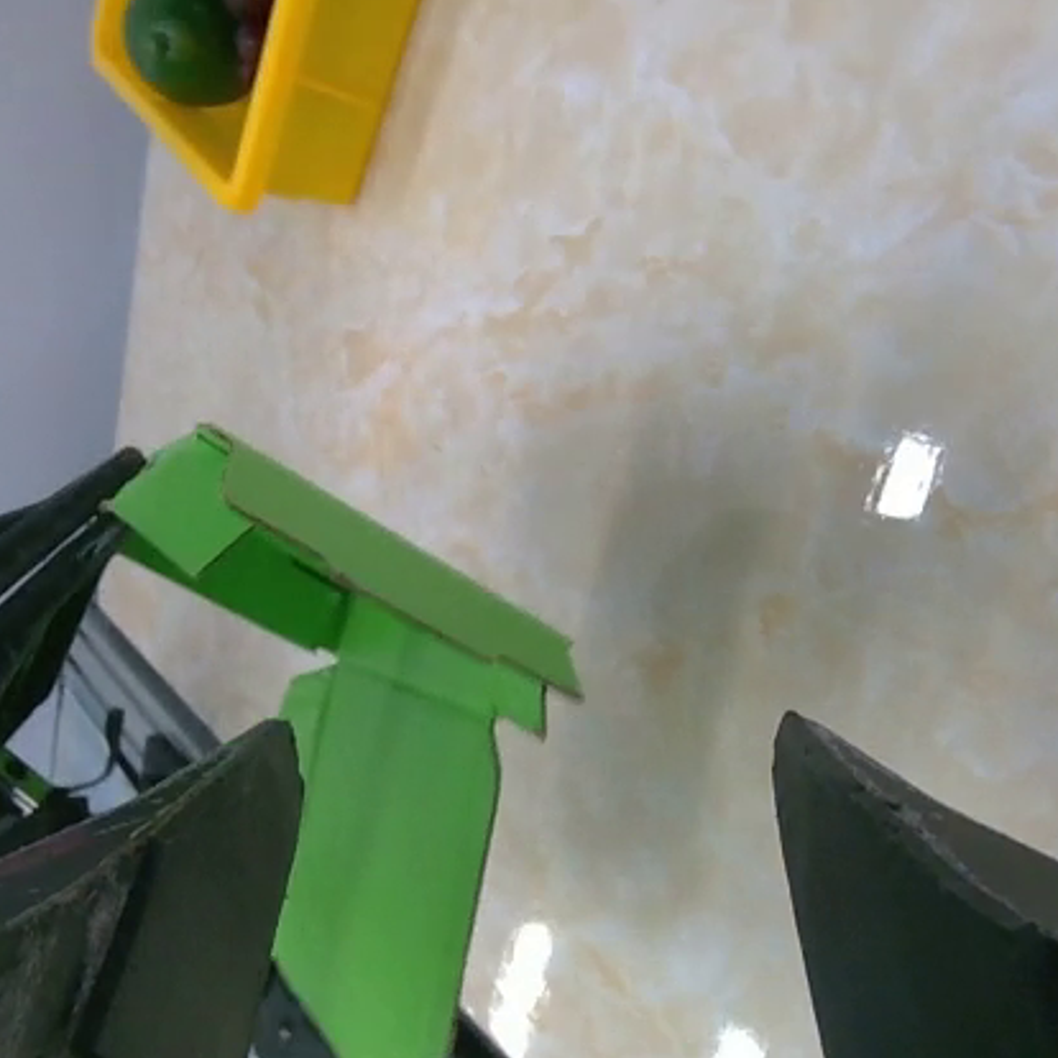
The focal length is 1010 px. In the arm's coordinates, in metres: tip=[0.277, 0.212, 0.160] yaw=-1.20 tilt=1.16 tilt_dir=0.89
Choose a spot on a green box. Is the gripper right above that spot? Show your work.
Green box: at (387, 824)
Going straight down, the gripper lands at: (990, 706)
Offset right in the picture ≈ -0.120 m
Offset up in the picture ≈ -0.035 m
Picture right, in the arm's axes = (cos(yaw), sin(yaw)) = (cos(-1.20), sin(-1.20)) = (0.362, -0.932)
Picture up, in the arm's axes = (-sin(yaw), cos(yaw)) = (0.932, 0.362)
Move = offset right × picture right + offset up × picture up = -0.120 × (0.362, -0.932) + (-0.035) × (0.932, 0.362) = (-0.076, 0.099) m
Goal = tip + move = (0.277, 0.212) + (-0.076, 0.099) = (0.201, 0.311) m
Distance to move = √((-0.076)² + 0.099²) = 0.125 m
Lined up (within 0.02 m)? 0.125 ≥ 0.02, so no
